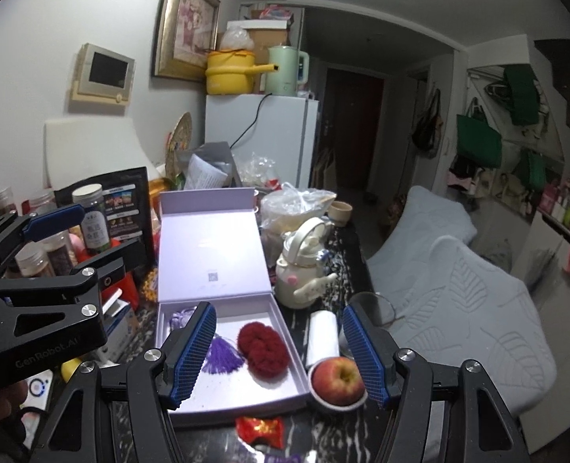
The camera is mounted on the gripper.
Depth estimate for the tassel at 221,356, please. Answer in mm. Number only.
372

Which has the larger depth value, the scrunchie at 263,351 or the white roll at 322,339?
white roll

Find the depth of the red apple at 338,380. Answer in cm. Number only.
28.1

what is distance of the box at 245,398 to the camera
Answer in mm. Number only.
312

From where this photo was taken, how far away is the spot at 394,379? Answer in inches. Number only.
2.7

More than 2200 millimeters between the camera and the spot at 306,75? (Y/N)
N

